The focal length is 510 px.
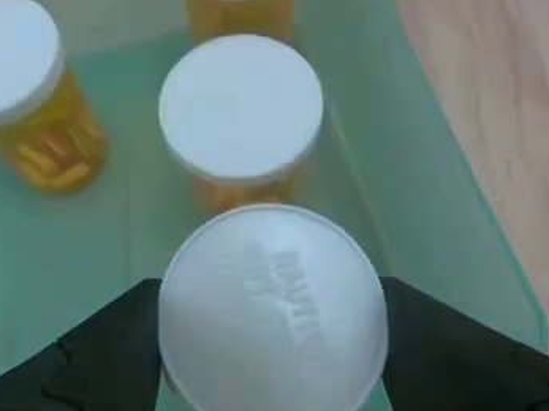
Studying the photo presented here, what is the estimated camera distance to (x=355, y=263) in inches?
3.92

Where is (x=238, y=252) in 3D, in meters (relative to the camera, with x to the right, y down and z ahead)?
(-0.007, 0.009, 0.098)

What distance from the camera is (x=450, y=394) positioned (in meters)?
0.077

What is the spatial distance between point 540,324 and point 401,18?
139 mm

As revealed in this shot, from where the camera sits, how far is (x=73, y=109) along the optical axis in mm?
164

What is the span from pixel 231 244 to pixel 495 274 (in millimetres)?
131

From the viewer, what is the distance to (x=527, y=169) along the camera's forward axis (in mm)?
210

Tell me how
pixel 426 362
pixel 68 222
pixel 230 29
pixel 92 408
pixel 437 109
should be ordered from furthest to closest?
pixel 437 109, pixel 68 222, pixel 230 29, pixel 426 362, pixel 92 408

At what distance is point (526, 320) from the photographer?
189 mm

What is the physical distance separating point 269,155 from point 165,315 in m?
0.054

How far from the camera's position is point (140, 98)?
217 millimetres

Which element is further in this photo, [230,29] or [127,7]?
[127,7]

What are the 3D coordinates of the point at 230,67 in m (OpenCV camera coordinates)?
(-0.012, -0.038, 0.139)

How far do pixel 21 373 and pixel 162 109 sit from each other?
88mm

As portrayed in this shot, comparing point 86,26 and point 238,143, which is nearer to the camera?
point 238,143

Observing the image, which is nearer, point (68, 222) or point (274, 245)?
point (274, 245)

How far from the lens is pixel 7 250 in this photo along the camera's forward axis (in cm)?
19.1

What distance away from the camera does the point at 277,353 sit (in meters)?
0.092

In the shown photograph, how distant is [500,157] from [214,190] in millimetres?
127

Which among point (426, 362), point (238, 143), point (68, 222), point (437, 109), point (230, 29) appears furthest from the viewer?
point (437, 109)

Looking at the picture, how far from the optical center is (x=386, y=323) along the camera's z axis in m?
0.096

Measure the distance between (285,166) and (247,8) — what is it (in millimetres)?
63

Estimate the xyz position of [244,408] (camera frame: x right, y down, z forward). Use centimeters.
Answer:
(-0.5, 3.6, 9.0)
